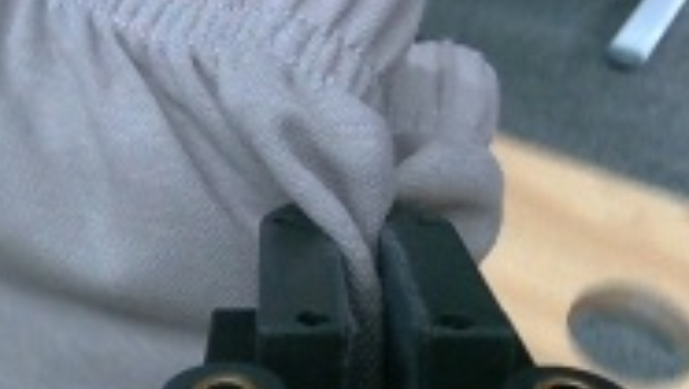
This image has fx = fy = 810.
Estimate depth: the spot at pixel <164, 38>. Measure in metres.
0.110 metres
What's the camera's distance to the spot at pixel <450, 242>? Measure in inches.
3.7 inches
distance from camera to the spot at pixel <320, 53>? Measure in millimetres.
108 millimetres
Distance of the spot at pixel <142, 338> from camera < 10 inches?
Yes
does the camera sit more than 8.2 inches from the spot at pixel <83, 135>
No
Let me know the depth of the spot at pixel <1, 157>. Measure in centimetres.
10.9 centimetres
